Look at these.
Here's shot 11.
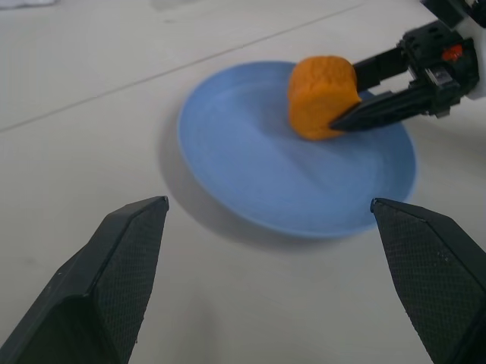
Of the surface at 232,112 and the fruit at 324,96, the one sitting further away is the surface at 232,112.
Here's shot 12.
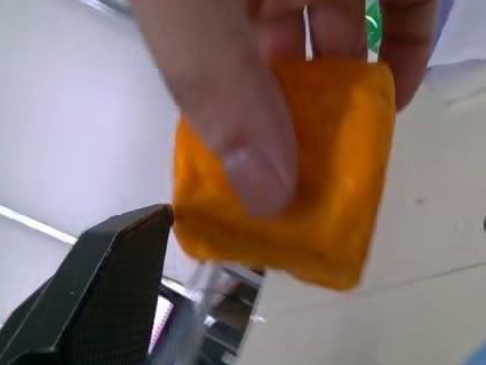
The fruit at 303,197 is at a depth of 10.3 centimetres.
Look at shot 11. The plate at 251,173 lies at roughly 23.8 centimetres from the camera.
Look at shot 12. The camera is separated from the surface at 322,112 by 10.7 centimetres.
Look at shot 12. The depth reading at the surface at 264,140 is 8.7 centimetres.
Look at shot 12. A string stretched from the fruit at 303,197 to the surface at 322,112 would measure 2.1 centimetres.
